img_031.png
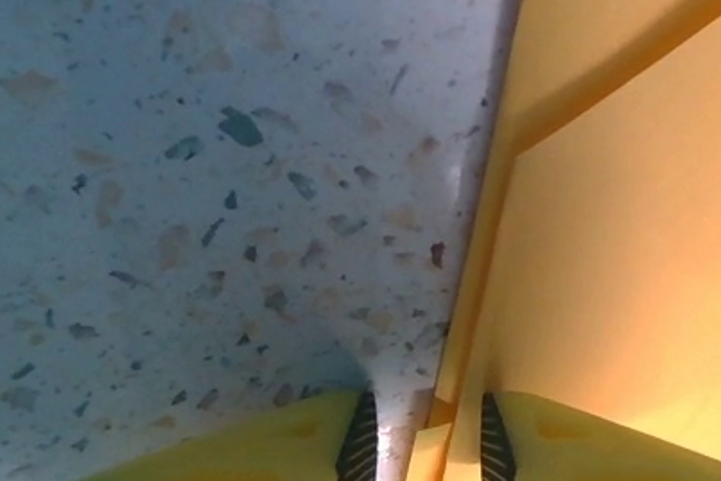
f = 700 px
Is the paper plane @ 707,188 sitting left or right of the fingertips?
right

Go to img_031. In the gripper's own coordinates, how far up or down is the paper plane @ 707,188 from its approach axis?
up by 2.6 centimetres

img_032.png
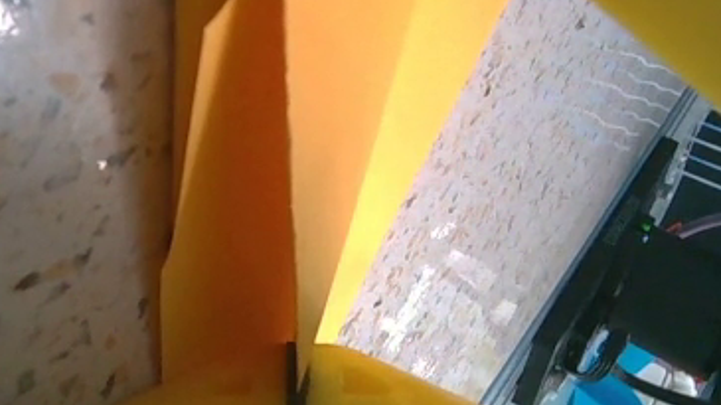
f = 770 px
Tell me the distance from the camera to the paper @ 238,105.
around 6.6 centimetres

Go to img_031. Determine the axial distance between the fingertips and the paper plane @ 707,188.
around 1.8 centimetres

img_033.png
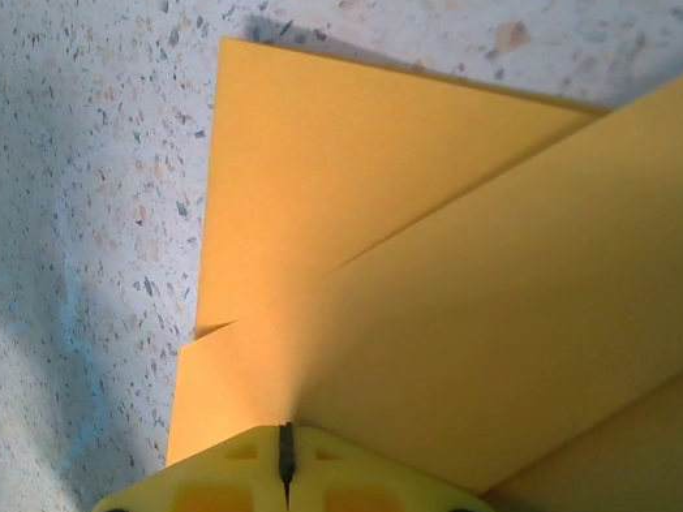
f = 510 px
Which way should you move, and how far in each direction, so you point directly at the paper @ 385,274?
right by 1.3 centimetres / up by 3.9 centimetres

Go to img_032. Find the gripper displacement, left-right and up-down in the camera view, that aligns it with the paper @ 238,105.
left by 0.5 centimetres / up by 4.3 centimetres

